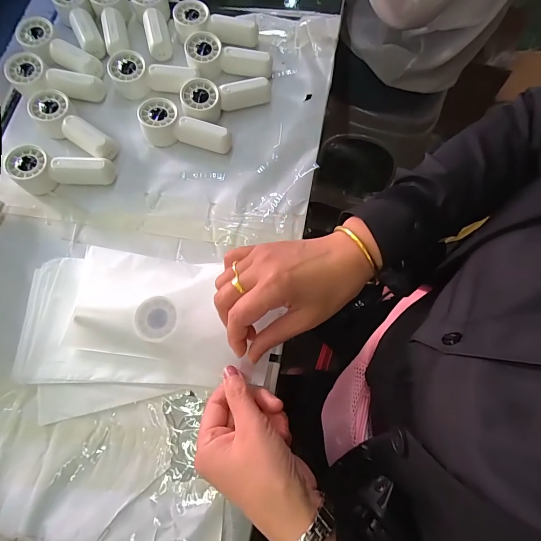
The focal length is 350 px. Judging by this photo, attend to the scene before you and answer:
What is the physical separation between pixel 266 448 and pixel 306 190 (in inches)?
11.04

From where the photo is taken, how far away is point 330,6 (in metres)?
0.523

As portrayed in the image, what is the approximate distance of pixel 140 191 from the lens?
1.361ft

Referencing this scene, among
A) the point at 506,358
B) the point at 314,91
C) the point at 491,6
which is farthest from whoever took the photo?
the point at 491,6

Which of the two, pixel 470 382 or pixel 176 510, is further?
pixel 176 510

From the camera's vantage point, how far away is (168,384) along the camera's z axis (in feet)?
1.143

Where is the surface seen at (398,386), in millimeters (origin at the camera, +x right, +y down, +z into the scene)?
(112, 102, 308)

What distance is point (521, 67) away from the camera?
3.668 feet

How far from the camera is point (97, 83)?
43.6 centimetres

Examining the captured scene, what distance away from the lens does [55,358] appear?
352 millimetres

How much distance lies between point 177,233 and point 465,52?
579 millimetres

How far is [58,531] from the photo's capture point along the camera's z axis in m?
0.315

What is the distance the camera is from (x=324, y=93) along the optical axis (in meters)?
0.462

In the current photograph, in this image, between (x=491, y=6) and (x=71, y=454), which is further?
(x=491, y=6)

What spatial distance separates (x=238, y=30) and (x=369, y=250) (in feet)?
1.190

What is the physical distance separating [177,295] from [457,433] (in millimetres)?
257

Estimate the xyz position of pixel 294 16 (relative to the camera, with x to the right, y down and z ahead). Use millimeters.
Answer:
(34, -365, 499)

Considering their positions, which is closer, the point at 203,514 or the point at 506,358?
the point at 506,358

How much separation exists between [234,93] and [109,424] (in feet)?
1.288

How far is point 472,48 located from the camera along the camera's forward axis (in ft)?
1.925

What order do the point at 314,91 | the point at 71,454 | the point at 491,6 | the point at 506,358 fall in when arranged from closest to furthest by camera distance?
the point at 506,358
the point at 71,454
the point at 314,91
the point at 491,6

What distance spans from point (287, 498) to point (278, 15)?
58.3 centimetres

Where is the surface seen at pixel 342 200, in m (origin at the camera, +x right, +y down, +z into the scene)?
(0.222, -0.216, 1.076)
